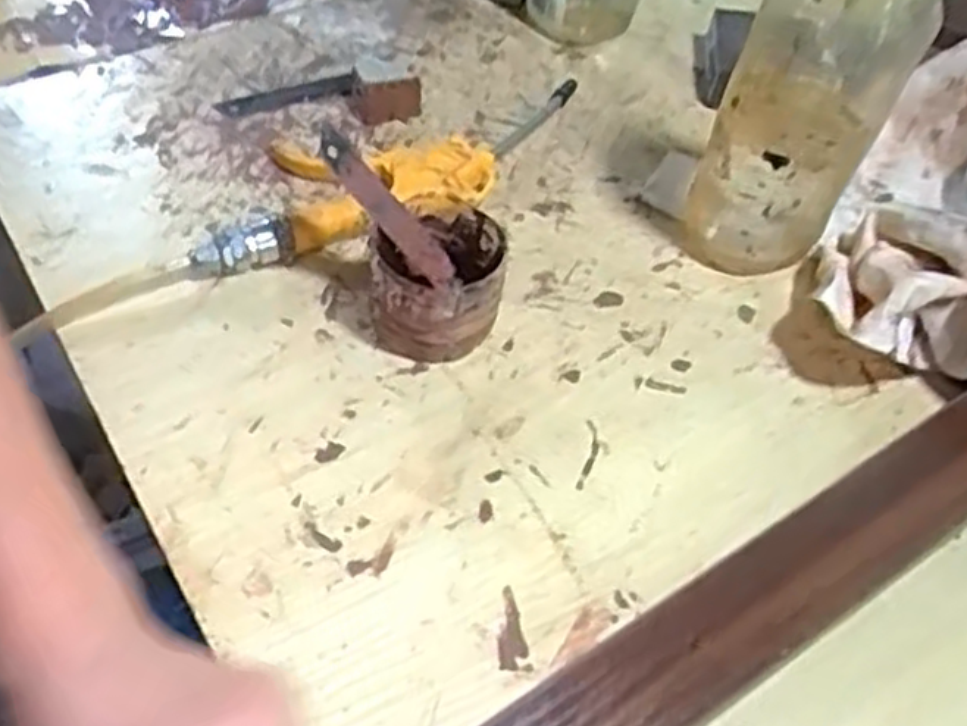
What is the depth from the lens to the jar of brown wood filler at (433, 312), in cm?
48.8
